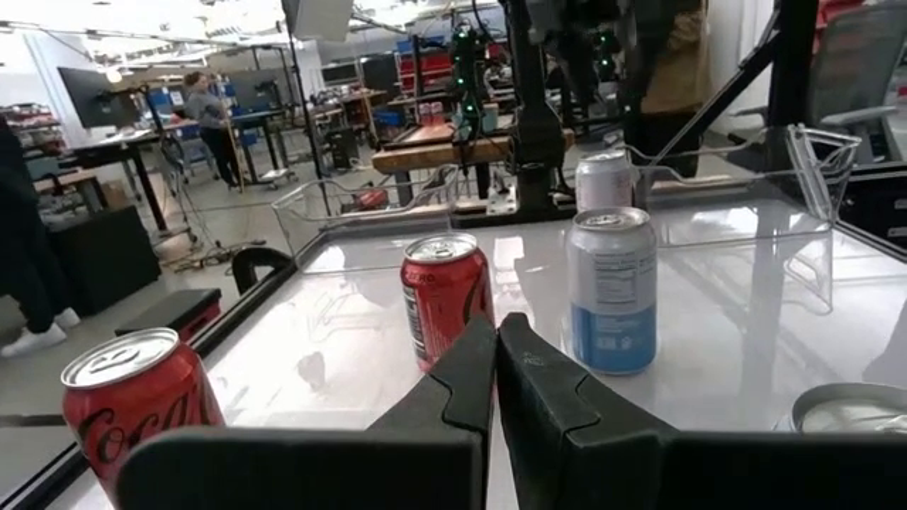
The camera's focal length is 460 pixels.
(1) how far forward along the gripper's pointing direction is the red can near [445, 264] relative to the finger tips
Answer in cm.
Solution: 20
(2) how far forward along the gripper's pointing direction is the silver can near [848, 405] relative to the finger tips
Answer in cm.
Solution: 16
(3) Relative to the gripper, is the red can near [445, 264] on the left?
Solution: Yes
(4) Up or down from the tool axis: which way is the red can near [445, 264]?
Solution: down
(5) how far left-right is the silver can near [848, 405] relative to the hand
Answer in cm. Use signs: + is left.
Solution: -25
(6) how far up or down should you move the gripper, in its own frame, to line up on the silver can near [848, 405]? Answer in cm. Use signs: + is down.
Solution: 14
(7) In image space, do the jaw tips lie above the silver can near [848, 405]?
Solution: Yes
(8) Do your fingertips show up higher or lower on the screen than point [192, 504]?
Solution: Higher
